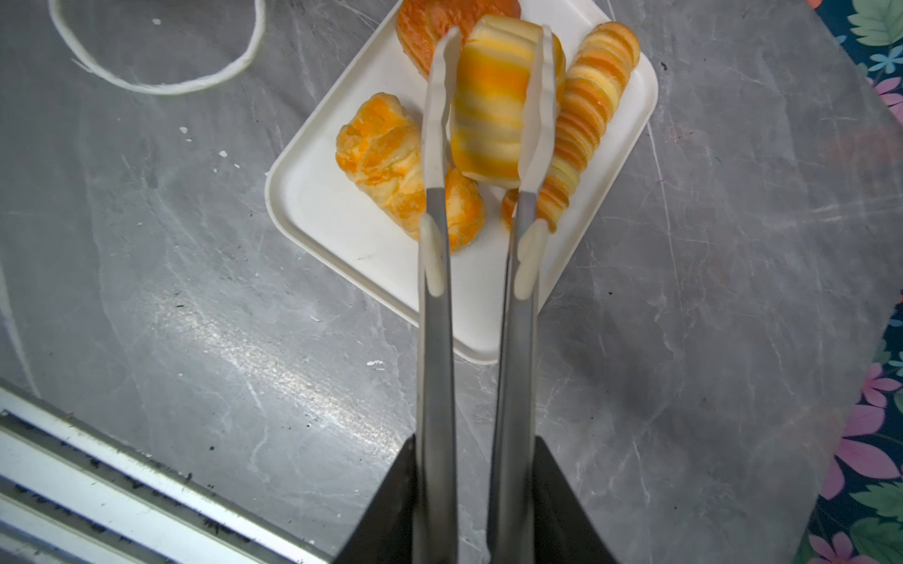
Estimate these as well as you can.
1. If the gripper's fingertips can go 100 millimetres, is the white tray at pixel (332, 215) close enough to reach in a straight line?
no
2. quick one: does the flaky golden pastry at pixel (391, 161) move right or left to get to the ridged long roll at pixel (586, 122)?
right
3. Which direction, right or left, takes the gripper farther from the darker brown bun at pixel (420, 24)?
right
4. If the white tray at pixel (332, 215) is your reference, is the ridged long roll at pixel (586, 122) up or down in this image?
up
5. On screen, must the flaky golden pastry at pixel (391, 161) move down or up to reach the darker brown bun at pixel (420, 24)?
up
